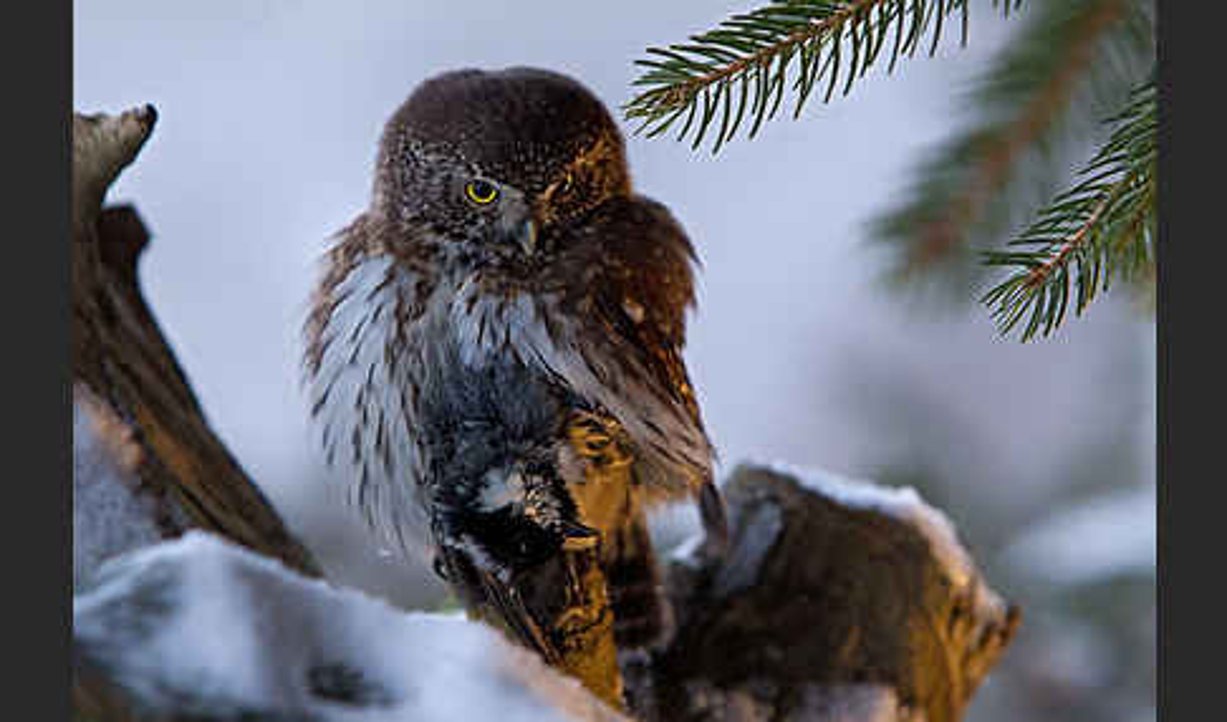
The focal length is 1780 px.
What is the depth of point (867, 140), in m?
0.672
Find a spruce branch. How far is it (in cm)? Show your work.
Location: (1086, 230)
Edges: (1008, 331), (1157, 102)
Apparent size = √((1157 − 1008)² + (331 − 102)²) = 273 px
Physical size ≈ 7.8 cm
Distance from the camera = focal length × physical size ÷ apparent size = 1780 × 7.8 ÷ 273 = 50.9 cm
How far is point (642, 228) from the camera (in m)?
0.558
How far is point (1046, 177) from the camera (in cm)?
69.5
